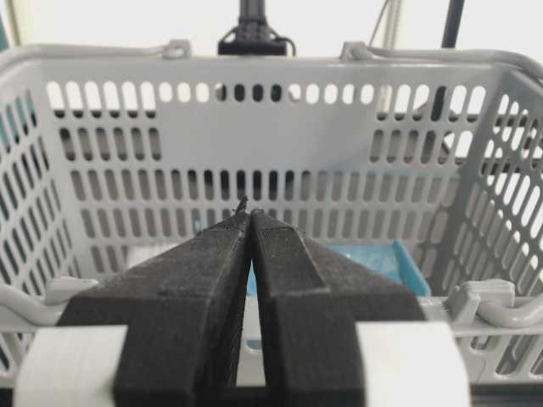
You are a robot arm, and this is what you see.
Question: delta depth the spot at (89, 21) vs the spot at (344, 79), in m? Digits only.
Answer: 0.661

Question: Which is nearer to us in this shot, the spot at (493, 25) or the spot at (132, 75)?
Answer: spot at (132, 75)

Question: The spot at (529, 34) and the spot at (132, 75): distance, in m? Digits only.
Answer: 0.973

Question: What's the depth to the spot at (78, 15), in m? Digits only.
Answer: 1.061

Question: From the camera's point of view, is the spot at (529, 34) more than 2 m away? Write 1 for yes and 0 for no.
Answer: 0

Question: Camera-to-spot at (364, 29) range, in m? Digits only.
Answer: 1.057

